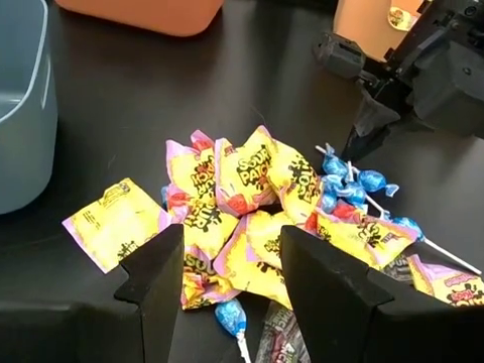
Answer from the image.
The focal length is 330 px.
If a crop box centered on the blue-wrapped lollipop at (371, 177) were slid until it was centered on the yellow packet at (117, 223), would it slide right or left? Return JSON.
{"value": "left"}
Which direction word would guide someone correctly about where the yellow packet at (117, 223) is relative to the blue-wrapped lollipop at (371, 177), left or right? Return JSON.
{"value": "left"}
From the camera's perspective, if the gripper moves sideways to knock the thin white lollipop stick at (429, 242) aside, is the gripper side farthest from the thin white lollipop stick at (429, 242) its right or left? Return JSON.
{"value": "left"}
